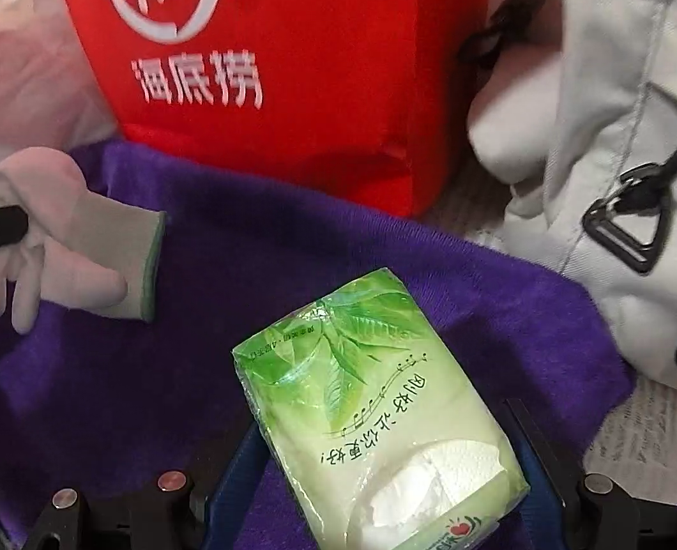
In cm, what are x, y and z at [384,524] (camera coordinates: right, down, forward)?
(0.9, 5.4, 7.3)

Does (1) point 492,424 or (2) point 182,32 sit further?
(2) point 182,32

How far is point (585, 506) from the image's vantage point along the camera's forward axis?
5.8 cm

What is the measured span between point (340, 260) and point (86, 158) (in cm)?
21.5

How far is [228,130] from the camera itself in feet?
0.607

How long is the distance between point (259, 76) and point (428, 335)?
12.6cm

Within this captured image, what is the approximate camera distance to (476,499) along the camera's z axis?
0.071m

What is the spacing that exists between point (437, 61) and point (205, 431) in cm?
18.0

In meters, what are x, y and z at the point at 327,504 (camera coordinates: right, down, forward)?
(-0.004, 0.052, 0.080)

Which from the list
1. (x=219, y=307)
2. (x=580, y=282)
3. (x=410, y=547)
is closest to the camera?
(x=410, y=547)

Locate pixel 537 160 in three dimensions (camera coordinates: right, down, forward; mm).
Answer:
(80, -48, 141)

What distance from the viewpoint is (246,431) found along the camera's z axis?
93 mm

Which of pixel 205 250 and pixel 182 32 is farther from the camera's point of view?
pixel 205 250

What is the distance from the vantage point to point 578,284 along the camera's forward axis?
13.5cm

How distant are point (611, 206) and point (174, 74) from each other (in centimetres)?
20.5

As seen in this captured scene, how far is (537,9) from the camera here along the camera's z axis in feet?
0.428

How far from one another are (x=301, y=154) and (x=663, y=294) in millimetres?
165

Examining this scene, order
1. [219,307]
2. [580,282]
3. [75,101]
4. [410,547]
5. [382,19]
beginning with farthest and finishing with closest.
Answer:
1. [75,101]
2. [219,307]
3. [580,282]
4. [382,19]
5. [410,547]

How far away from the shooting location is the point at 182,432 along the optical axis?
0.156 m

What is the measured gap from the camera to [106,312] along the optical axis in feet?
0.587

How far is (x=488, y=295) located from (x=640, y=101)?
9.7 cm

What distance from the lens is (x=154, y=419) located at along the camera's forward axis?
0.526ft

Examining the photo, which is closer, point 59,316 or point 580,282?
point 580,282
